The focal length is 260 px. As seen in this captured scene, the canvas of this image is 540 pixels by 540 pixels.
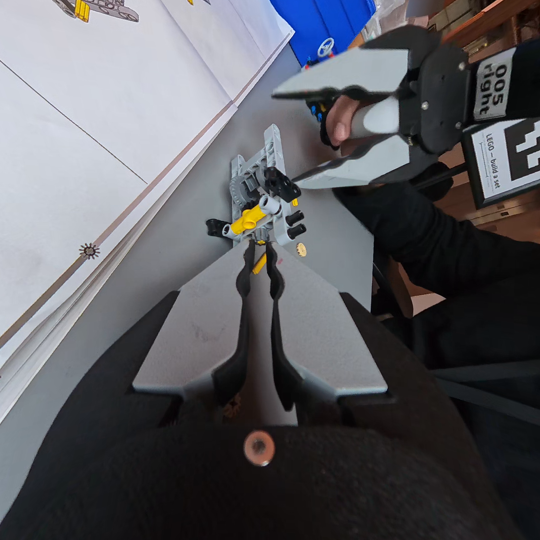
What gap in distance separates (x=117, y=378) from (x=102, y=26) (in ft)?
0.534

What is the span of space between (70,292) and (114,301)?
19mm

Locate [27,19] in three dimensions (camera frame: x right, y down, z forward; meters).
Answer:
(-0.097, -0.100, 0.099)

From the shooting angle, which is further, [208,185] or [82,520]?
[208,185]

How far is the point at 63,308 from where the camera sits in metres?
0.090

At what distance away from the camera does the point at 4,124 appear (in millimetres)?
86

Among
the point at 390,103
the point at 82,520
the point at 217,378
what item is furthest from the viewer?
the point at 390,103

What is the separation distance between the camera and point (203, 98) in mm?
157

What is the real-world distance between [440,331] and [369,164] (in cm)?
27.1

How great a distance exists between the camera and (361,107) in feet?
0.724

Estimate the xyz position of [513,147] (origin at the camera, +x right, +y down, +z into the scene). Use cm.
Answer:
(61.9, -31.5, 67.9)

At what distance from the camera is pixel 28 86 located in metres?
0.095

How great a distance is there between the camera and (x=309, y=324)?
0.083 m

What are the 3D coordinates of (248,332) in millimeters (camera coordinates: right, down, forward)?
(-14, 39, 161)

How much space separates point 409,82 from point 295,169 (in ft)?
0.378

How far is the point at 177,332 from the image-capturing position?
0.078m

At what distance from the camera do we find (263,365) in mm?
164

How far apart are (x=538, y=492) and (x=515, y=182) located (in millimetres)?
791

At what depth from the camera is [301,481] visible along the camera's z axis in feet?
0.151

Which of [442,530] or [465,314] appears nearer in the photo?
[442,530]

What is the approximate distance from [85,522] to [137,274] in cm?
8.9

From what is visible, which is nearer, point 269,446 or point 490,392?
point 269,446

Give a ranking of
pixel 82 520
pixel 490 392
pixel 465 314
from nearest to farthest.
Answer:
pixel 82 520
pixel 490 392
pixel 465 314
